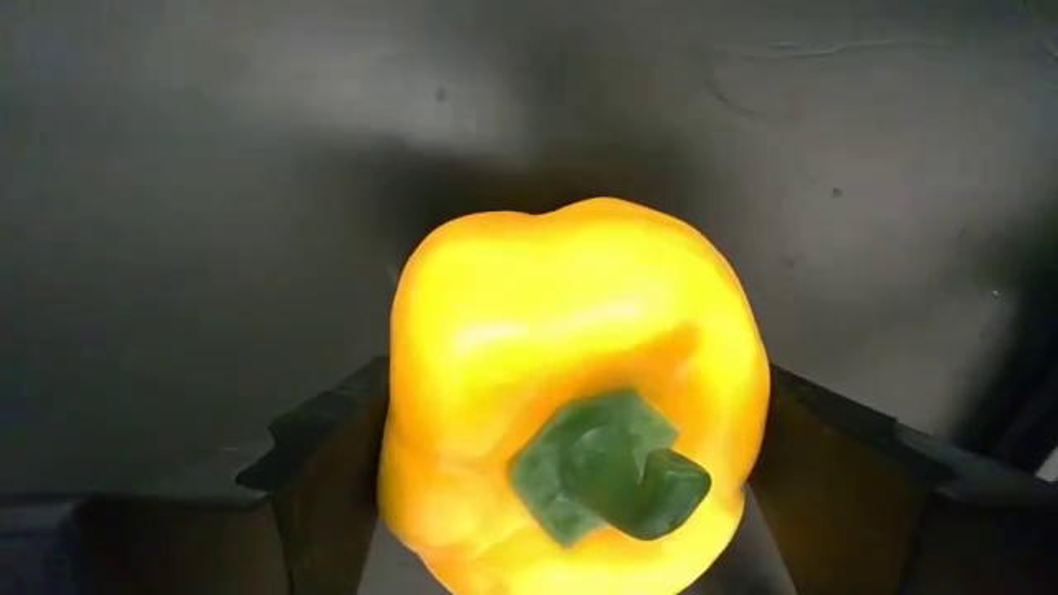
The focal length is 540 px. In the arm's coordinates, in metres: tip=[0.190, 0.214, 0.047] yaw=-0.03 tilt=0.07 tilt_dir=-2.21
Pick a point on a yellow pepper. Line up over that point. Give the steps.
Yellow pepper: pixel (569, 389)
Where the gripper would land: (579, 388)
Offset right in the image ≈ -0.003 m
Offset up in the image ≈ 0.015 m
Image right, in the arm's axes = (cos(yaw), sin(yaw)) = (cos(-0.03), sin(-0.03)) = (1.000, -0.030)
Image up, in the arm's axes = (-sin(yaw), cos(yaw)) = (0.030, 1.000)
Move = offset right × image right + offset up × image up = -0.003 × (1.000, -0.030) + 0.015 × (0.030, 1.000) = (-0.003, 0.015) m
Goal = tip + move = (0.190, 0.214) + (-0.003, 0.015) = (0.187, 0.229) m
Distance to move = √((-0.003)² + 0.015²) = 0.015 m
Lined up before the move (within 0.02 m)? 0.015 < 0.02, so yes
